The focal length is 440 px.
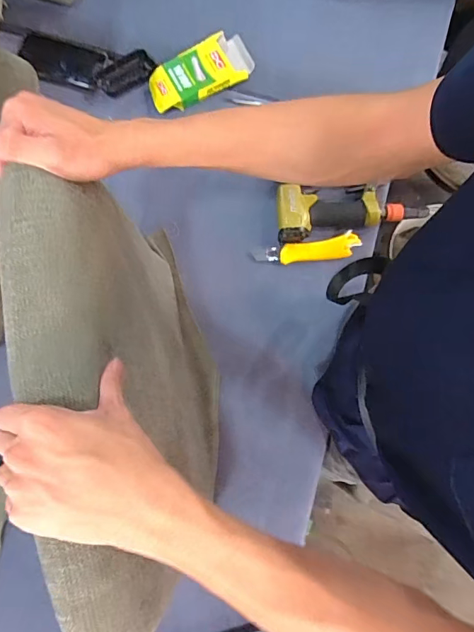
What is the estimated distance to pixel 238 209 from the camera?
0.727 m

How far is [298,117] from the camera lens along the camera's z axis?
14.81 inches

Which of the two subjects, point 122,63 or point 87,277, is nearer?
point 87,277

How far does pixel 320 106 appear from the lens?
0.369 metres

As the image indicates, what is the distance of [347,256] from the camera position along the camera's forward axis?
2.443ft

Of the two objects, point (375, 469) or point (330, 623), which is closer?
point (330, 623)

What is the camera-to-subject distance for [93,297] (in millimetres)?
373

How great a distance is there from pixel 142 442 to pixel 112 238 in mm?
232

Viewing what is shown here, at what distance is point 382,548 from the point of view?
1.377 metres

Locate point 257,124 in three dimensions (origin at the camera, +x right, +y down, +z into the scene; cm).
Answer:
(1.8, -16.9, 38.4)

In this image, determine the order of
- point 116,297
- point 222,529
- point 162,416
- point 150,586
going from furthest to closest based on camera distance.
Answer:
point 162,416
point 116,297
point 150,586
point 222,529

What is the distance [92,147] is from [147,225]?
15.11 inches

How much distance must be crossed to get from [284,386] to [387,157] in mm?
444

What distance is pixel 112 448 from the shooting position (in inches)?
11.28

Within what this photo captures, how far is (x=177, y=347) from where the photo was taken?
2.193ft

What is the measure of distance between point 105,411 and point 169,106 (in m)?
0.640

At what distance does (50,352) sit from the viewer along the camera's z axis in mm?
320

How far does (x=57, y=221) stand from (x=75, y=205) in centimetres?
3.4

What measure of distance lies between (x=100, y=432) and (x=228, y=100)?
2.317 ft

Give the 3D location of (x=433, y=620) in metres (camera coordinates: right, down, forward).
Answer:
(0.134, 0.207, 0.297)

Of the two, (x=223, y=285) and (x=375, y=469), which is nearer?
(x=375, y=469)

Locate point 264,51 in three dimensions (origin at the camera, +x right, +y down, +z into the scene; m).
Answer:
(0.067, -0.655, 1.079)

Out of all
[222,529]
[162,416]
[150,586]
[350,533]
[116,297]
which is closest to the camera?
[222,529]
